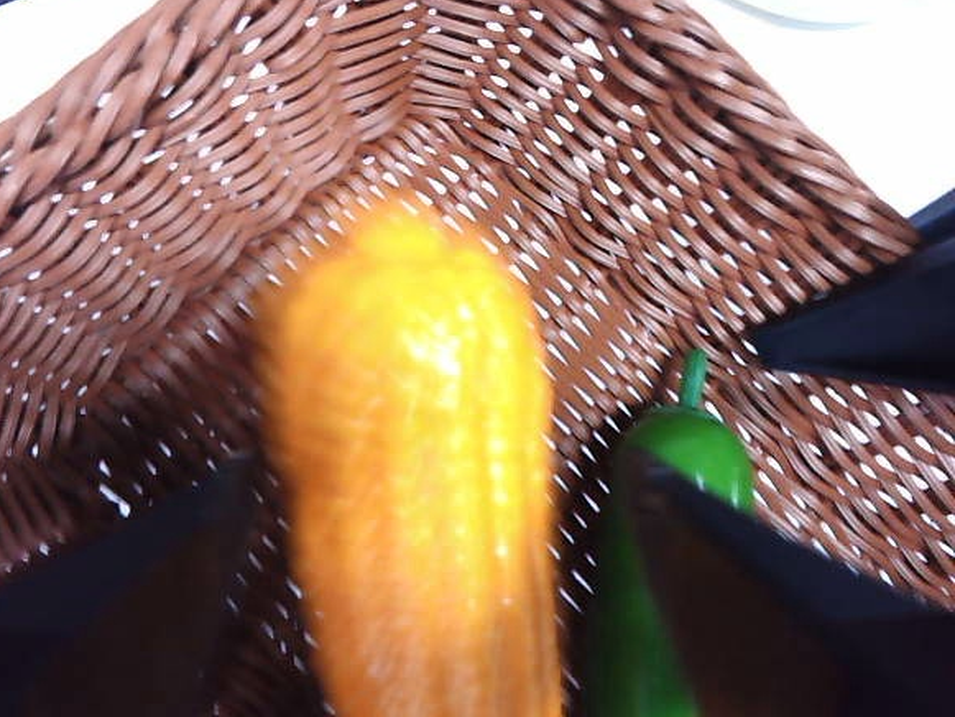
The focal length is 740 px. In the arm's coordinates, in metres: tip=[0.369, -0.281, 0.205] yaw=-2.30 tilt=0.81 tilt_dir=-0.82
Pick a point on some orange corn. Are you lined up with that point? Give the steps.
Orange corn: at (401, 370)
Spot straight below the gripper: (431, 502)
Offset right in the picture ≈ -0.007 m
Offset up in the picture ≈ 0.026 m
Picture right, in the arm's axes = (cos(yaw), sin(yaw)) = (cos(-2.30), sin(-2.30)) = (-0.666, -0.746)
Picture up, in the arm's axes = (-sin(yaw), cos(yaw)) = (0.746, -0.666)
Move = offset right * picture right + offset up * picture up = -0.007 * (-0.666, -0.746) + 0.026 * (0.746, -0.666) = (0.024, -0.012) m
Target = tip + move = (0.369, -0.281) + (0.024, -0.012) = (0.393, -0.293) m
Length of the move = sqrt(0.024^2 + (-0.012)^2) = 0.027 m
Lined up (within 0.02 m)? 0.027 >= 0.02, so no
